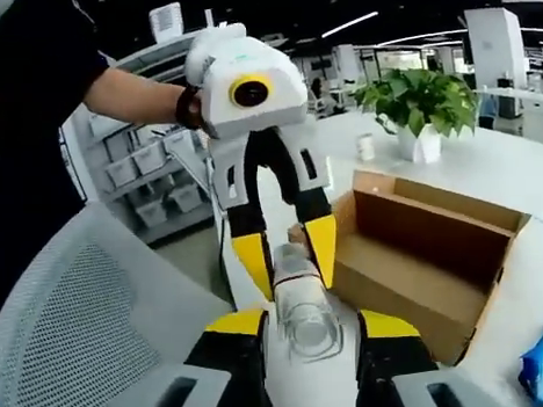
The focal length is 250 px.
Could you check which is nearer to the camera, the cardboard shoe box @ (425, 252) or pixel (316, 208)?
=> Pixel (316, 208)
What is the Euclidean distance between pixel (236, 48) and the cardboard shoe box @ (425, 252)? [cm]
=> ~38.0 centimeters
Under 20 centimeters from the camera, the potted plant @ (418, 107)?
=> No
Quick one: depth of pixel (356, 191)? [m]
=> ~0.420 meters
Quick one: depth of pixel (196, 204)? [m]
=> ~2.559 meters
